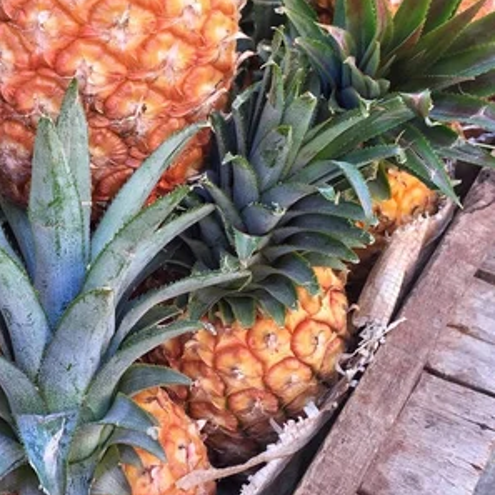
dist the green leaf at (55, 224) to the pineapple at (70, 389) (centimeters): 7.5
